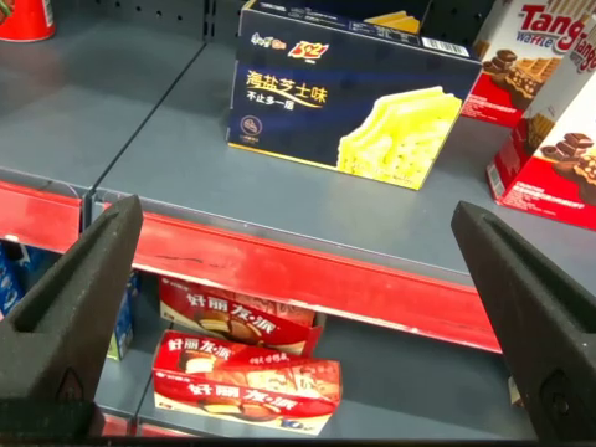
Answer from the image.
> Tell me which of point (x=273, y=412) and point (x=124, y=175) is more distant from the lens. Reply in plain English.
The farther one is point (x=273, y=412).
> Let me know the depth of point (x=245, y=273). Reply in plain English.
11.1 inches from the camera.
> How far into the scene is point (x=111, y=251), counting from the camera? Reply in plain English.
Roughly 3.6 inches from the viewpoint.
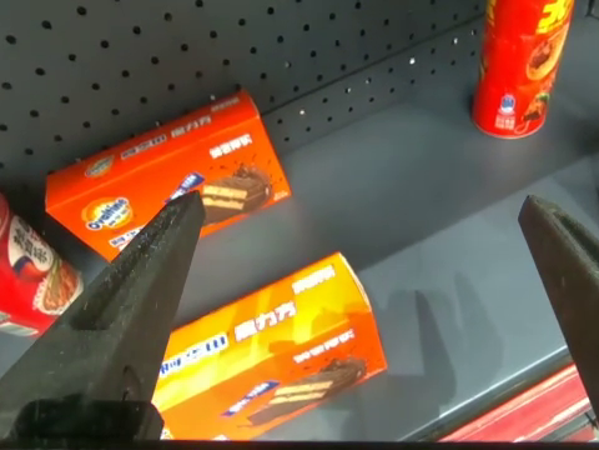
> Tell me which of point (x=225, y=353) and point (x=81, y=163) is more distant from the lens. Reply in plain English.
The farther one is point (x=81, y=163).
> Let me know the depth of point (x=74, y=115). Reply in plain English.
13.7 inches from the camera.
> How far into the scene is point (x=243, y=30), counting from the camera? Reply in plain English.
Roughly 13.6 inches from the viewpoint.
